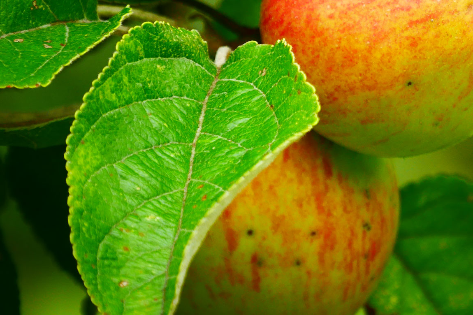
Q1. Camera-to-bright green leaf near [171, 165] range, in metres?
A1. 0.238

